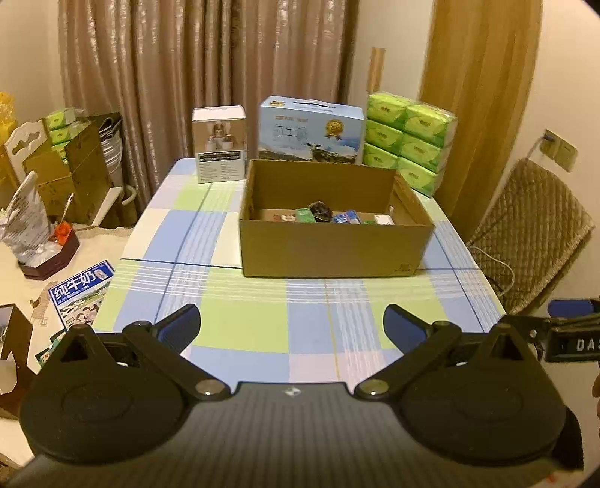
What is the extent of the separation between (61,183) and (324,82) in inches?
56.34

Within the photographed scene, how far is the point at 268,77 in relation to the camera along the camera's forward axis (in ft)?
4.44

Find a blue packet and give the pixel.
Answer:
(347,217)

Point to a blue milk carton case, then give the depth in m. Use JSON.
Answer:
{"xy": [311, 129], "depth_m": 0.687}

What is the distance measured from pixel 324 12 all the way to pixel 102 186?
1494 mm

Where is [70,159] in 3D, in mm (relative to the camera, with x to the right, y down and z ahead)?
(-906, -324, 842)

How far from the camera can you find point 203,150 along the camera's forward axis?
2.181 ft

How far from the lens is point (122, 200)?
1511mm

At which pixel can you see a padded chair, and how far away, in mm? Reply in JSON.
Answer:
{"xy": [533, 233], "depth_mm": 698}

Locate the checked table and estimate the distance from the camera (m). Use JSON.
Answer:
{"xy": [240, 323], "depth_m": 0.424}

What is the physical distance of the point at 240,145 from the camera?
2.242ft

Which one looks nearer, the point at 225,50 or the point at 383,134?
the point at 383,134

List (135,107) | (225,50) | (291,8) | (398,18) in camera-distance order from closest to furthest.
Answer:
(398,18) → (291,8) → (225,50) → (135,107)

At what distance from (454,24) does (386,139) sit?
18.29 inches

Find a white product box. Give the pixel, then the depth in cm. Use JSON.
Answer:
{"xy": [220, 145], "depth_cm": 66.7}

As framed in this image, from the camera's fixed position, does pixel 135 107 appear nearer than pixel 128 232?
No

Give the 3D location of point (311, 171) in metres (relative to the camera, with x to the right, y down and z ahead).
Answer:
(0.040, -0.146, 0.593)

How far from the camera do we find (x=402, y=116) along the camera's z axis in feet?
2.28

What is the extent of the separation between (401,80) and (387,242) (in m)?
0.69

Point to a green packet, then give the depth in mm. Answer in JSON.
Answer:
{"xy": [305, 214], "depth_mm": 558}

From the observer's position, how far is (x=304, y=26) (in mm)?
1197

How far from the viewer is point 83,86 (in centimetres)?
122.4

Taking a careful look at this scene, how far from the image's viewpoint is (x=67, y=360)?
0.200 feet
